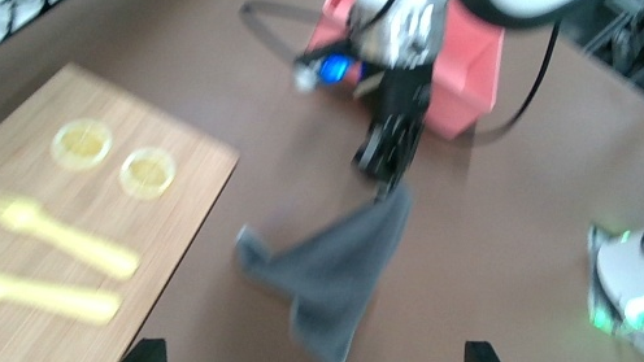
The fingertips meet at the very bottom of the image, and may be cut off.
Prompt: State the distance between the gripper fingertips and the cloth seen at (339, 266). No need to be exact. Write numbers in words.
Response: four hundred forty-one millimetres

